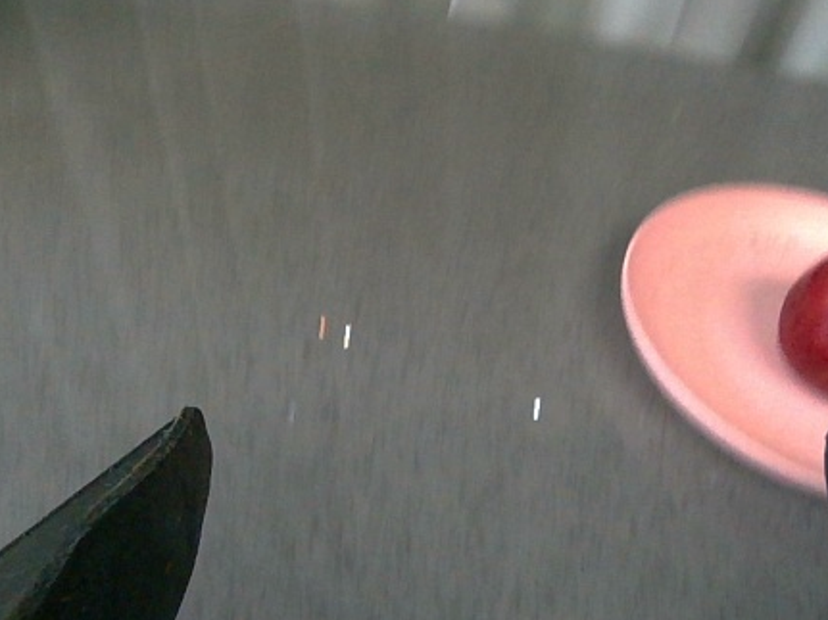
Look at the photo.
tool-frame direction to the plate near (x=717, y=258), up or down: down
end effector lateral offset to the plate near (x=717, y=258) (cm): 16.1 to the right
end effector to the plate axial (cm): 33.3
